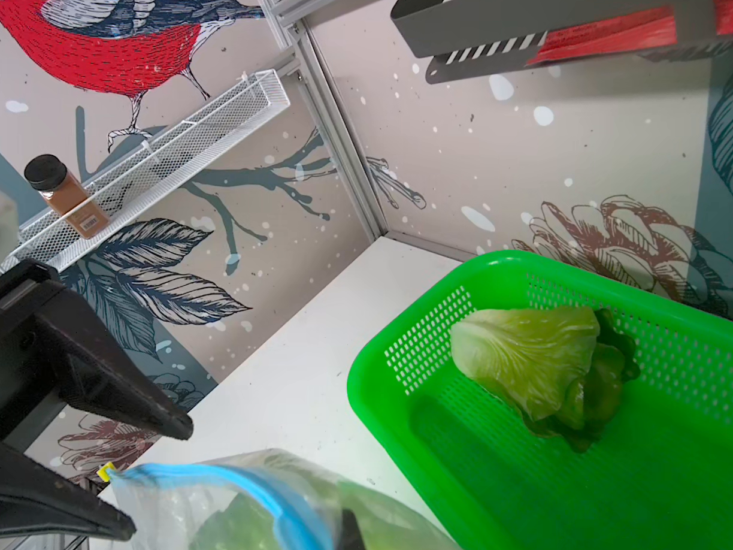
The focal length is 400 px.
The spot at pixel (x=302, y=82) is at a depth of 0.737 meters.
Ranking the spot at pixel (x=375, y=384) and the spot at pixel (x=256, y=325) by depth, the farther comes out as the spot at pixel (x=256, y=325).
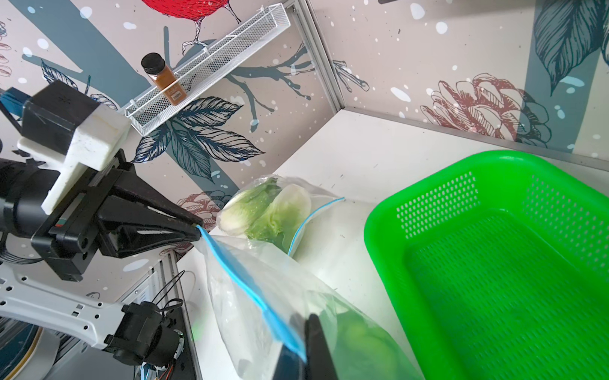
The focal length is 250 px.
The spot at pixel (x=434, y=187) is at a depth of 0.415 meters.
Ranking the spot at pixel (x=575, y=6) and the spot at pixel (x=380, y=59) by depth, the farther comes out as the spot at pixel (x=380, y=59).
